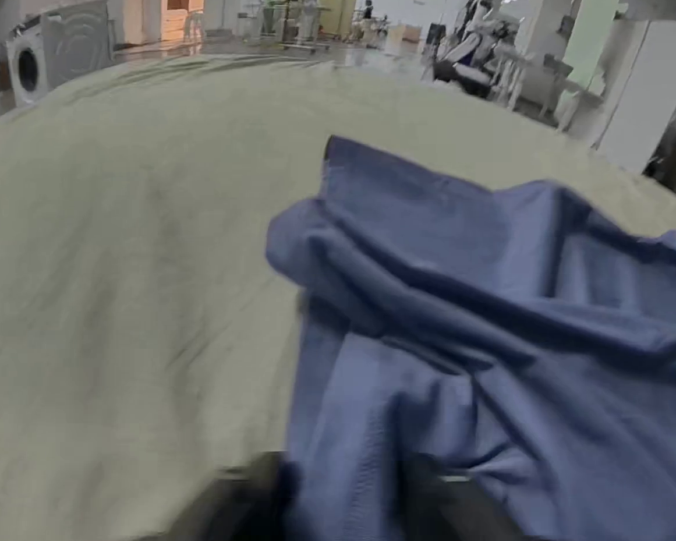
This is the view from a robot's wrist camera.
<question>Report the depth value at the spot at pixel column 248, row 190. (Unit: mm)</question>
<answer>Its depth is about 218 mm.</answer>
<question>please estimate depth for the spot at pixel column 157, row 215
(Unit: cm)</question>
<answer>Roughly 18.7 cm from the viewpoint.</answer>
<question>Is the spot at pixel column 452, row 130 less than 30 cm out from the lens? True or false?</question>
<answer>False.</answer>
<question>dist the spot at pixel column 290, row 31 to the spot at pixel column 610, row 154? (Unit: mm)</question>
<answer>Roughly 5136 mm.</answer>
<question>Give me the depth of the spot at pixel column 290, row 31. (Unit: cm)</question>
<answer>It's roughly 482.3 cm from the lens.</answer>
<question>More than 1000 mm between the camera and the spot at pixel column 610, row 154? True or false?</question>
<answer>True.</answer>
